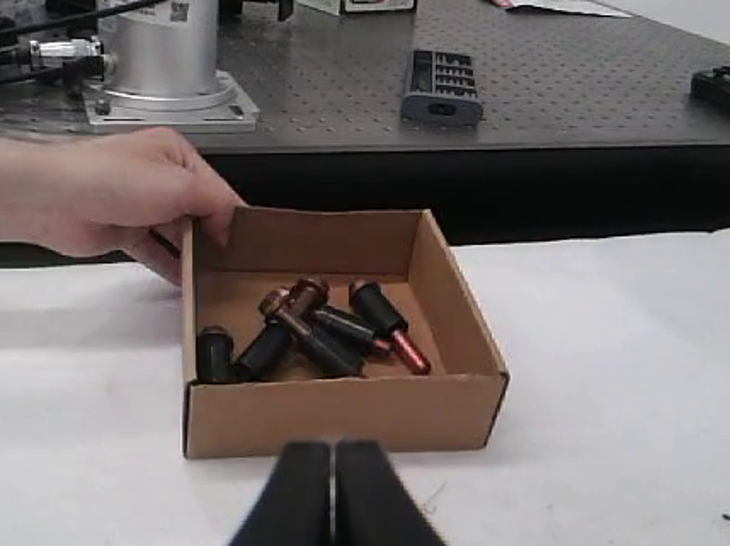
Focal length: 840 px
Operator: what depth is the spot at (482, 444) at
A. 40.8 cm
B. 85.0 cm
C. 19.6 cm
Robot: A
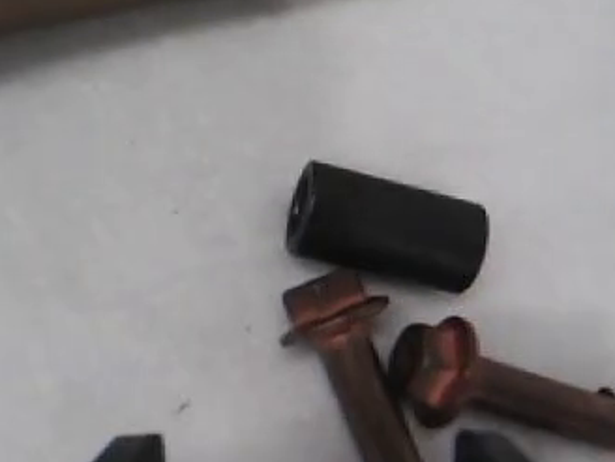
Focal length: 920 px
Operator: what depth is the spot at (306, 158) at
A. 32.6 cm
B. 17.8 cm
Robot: B
